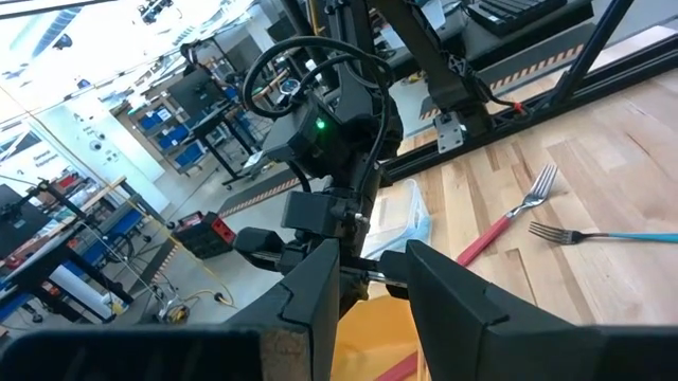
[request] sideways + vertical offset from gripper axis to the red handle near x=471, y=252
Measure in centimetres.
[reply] 16.3 centimetres right, 17.5 centimetres down
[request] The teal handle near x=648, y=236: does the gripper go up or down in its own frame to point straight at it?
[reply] down
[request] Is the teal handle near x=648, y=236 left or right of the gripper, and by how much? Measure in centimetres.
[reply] 30.3 centimetres right
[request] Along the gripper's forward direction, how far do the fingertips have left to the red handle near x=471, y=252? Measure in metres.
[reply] ~0.309 metres
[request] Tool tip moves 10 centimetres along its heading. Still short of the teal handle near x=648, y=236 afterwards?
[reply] yes
